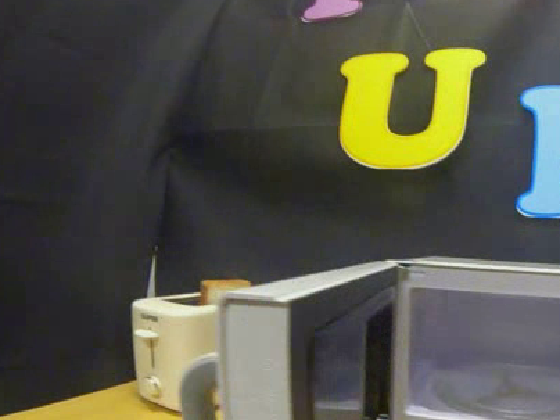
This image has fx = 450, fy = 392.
what is distance of the point at (423, 413) to the camera
Reply in plain English.
About 0.447m from the camera.
what is distance of the white toaster at (172, 344) to the camera
Reply in plain English.
About 0.590m from the camera.
what is distance of the point at (161, 401) to the camera
Reply in plain English.
About 0.602m from the camera.
what is distance of the point at (441, 35) to the camera
Reply in plain English.
About 0.887m from the camera.
what is distance of the point at (424, 56) to the camera
Reply in plain English.
About 0.892m from the camera.
what is distance of the point at (402, 318) to the camera
Reply in plain English.
About 0.461m from the camera.
